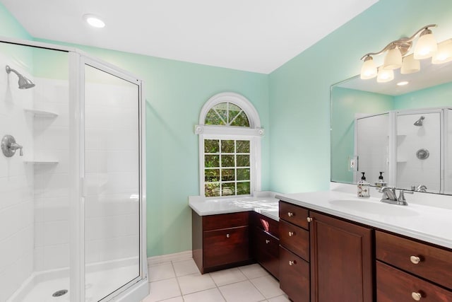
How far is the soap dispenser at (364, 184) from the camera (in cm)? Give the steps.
Edge pixels: (363, 171), (363, 198)
True span ≈ 20.7 cm
Span in the image = 198 − 171 = 27 px
Focal length ≈ 210 px
Distance from the camera = focal length × true span ÷ span in the image = 210 × 20.7 ÷ 27 = 161.0 cm
